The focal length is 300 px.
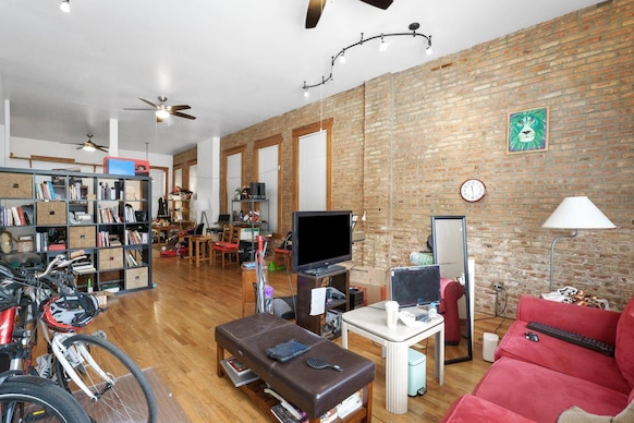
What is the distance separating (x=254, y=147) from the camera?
7.43m

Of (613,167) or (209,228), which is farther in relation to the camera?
(209,228)

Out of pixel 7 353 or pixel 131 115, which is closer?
pixel 7 353

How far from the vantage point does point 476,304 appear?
3.82m

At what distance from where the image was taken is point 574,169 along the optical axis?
10.4 feet

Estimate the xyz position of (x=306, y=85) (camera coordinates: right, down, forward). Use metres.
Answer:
(-0.19, -2.13, 5.06)

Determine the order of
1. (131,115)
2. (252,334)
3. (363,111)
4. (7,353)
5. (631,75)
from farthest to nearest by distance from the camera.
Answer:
(131,115)
(363,111)
(631,75)
(252,334)
(7,353)

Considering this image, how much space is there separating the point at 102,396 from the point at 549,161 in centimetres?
442

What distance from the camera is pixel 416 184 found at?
4327 millimetres

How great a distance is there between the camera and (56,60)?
4.01 metres

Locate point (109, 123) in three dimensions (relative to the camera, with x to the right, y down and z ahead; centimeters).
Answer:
(-492, -207, 693)

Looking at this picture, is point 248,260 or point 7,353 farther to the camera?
point 248,260

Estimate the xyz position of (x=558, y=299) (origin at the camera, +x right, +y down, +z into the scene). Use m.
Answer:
(2.05, 0.75, 2.62)

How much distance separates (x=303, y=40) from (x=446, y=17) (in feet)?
5.27

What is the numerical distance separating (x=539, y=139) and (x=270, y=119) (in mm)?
5245

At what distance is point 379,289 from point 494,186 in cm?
183

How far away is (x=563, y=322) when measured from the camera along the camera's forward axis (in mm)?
2118

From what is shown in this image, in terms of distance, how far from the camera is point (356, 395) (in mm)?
1828

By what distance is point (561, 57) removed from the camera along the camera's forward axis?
10.6 ft

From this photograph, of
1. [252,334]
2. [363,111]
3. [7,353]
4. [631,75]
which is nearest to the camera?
[7,353]

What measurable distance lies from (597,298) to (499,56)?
109 inches

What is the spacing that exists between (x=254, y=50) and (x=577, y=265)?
14.5 feet

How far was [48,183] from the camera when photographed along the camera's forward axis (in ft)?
13.1
